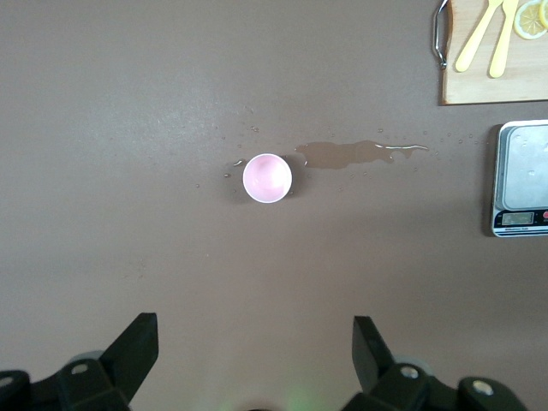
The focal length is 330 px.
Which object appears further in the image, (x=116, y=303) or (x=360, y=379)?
(x=116, y=303)

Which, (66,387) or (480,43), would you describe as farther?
(480,43)

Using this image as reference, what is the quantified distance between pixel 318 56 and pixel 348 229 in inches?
12.16

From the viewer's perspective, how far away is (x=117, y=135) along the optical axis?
23.28 inches

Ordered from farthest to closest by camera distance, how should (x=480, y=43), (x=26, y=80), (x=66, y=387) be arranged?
1. (x=26, y=80)
2. (x=480, y=43)
3. (x=66, y=387)

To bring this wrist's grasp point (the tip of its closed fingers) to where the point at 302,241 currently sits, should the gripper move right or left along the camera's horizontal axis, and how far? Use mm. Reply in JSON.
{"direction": "right", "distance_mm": 59}

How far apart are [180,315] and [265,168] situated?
0.34 metres

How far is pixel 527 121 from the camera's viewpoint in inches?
21.62

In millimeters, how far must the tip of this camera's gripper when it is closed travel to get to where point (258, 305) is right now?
506

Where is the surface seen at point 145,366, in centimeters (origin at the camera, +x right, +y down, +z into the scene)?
(-5.4, 6.5, 13.7)

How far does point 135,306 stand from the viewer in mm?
658

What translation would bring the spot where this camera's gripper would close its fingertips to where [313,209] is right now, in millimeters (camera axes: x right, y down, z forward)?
(79, -62, 450)

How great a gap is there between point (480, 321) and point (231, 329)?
1.628 ft

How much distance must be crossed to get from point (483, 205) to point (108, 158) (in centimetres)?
69.3

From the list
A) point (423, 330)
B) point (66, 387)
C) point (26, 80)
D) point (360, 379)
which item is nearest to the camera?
point (66, 387)

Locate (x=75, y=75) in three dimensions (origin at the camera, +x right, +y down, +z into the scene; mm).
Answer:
(-349, -232, 571)

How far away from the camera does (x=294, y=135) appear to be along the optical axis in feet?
1.93

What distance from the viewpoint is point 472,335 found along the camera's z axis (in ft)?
2.16

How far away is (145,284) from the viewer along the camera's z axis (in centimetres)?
64.9

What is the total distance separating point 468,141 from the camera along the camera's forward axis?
23.02 inches

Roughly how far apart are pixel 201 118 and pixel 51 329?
0.53 meters

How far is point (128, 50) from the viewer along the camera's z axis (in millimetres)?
562

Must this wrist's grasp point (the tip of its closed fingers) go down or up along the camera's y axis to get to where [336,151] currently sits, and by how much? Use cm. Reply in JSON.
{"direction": "up", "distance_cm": 16.4}

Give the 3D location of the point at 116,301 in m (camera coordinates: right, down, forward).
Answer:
(-0.320, 0.184, 0.657)

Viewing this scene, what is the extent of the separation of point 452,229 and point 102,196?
65.6 centimetres

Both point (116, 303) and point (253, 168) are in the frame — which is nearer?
point (253, 168)

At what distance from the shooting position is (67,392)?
93 millimetres
